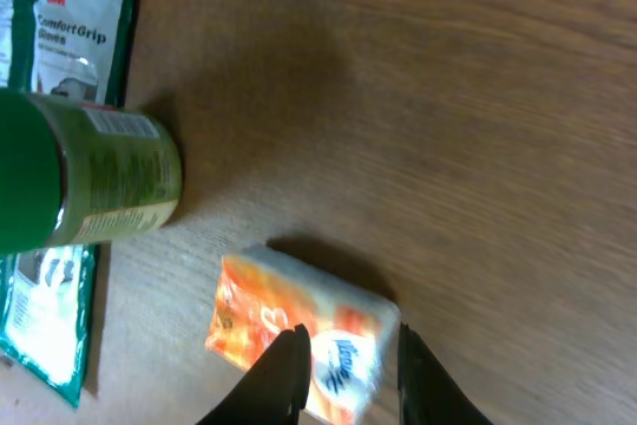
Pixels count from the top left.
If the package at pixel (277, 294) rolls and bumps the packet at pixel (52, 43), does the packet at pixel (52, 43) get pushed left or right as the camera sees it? left
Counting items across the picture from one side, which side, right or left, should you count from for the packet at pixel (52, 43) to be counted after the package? right
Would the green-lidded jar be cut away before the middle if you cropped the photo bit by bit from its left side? yes
